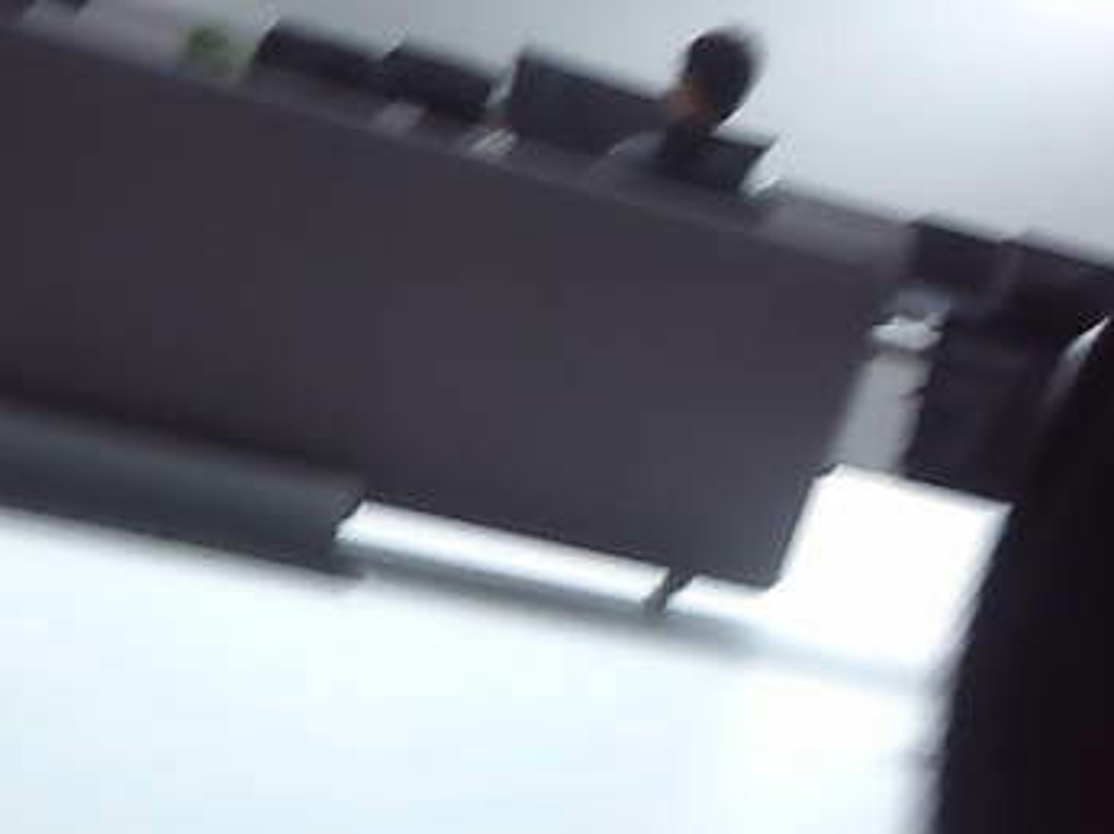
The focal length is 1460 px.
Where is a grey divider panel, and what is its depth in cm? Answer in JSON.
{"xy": [136, 291], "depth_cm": 121.2}
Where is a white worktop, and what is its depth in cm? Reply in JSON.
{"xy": [391, 809], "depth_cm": 83.2}
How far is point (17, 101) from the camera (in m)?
1.156
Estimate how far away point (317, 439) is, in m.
1.278
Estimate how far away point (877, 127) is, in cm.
635.9
